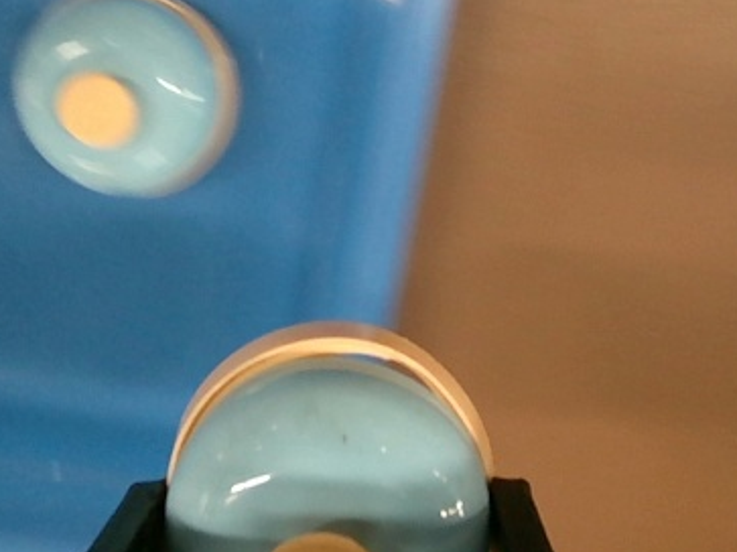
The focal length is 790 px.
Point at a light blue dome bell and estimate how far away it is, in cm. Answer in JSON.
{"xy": [327, 475], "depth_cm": 12.7}
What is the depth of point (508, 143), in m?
0.27
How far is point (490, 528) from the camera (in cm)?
14.2
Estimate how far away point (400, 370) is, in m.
0.15
